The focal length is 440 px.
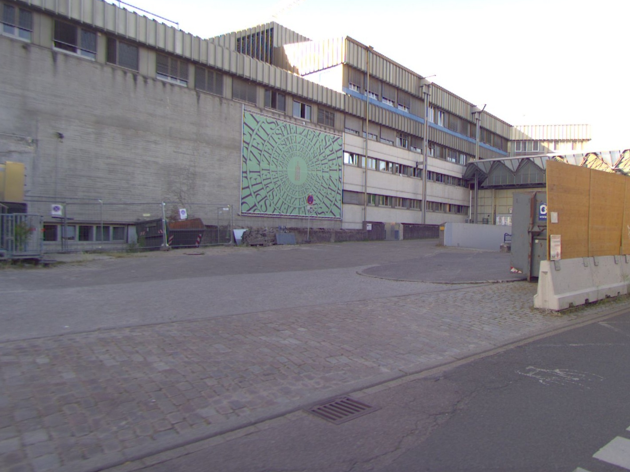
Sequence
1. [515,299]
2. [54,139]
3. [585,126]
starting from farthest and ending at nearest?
[585,126], [54,139], [515,299]

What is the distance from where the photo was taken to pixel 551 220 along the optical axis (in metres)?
8.68

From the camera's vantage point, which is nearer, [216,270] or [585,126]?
[216,270]

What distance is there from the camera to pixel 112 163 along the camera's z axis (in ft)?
73.6

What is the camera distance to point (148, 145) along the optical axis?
77.6ft

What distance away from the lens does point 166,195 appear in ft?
80.2

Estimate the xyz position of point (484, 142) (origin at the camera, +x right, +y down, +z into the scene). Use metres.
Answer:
(21.27, -11.37, 53.61)

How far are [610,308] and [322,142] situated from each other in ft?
84.2

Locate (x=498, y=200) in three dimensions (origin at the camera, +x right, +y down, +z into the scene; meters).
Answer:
(21.18, -3.94, 49.15)

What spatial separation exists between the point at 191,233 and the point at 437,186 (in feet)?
101

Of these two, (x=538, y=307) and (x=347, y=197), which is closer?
(x=538, y=307)

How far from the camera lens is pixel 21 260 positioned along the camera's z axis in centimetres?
1373

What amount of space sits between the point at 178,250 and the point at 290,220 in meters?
12.7

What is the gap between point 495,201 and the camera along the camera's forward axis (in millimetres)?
49000

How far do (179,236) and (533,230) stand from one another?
14.7m

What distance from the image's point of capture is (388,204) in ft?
130

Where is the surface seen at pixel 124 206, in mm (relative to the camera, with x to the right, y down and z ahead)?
(-9502, -1416, 22947)

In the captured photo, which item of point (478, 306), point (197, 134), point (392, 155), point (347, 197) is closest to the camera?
point (478, 306)

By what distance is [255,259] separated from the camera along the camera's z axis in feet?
53.7

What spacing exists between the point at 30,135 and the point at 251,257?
451 inches

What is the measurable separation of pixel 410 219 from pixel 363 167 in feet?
26.8

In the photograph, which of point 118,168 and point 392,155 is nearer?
point 118,168

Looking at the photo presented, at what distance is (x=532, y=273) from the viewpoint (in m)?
12.6
